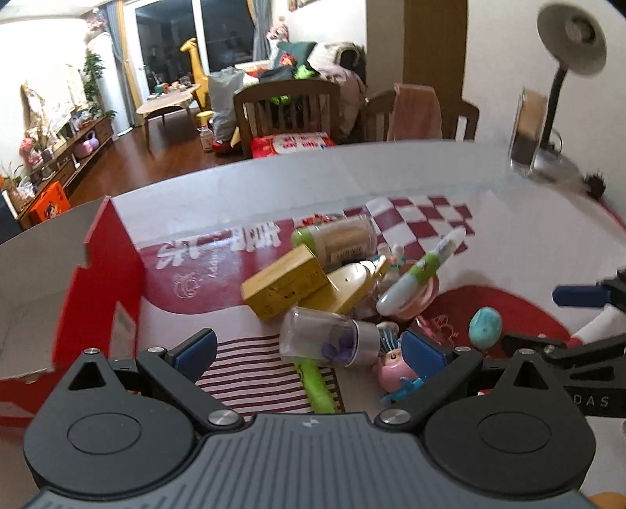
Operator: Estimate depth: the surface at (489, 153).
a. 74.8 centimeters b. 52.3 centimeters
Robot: b
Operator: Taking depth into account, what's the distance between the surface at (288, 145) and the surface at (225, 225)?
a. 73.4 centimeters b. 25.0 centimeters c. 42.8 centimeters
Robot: a
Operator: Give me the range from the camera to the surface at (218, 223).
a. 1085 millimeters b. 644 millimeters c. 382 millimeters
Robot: c
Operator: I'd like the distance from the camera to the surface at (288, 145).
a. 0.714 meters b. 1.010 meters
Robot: b
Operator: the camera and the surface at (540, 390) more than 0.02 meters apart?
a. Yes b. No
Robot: a
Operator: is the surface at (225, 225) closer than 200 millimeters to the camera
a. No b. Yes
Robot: a
